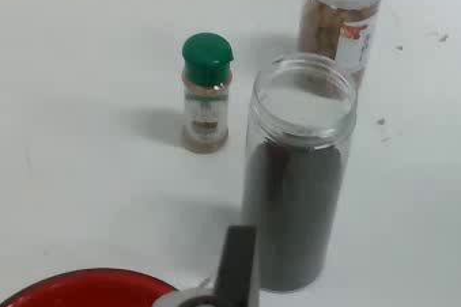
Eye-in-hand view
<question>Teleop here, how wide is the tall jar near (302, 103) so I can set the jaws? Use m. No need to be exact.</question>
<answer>Somewhere near 0.06 metres.</answer>
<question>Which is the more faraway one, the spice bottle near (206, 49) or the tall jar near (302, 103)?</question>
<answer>I'd go with the spice bottle.</answer>
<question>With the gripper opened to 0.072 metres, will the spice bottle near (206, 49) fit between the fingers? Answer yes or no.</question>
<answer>yes</answer>
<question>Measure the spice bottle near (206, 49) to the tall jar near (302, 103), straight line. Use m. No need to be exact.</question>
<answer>It's about 0.16 metres.</answer>
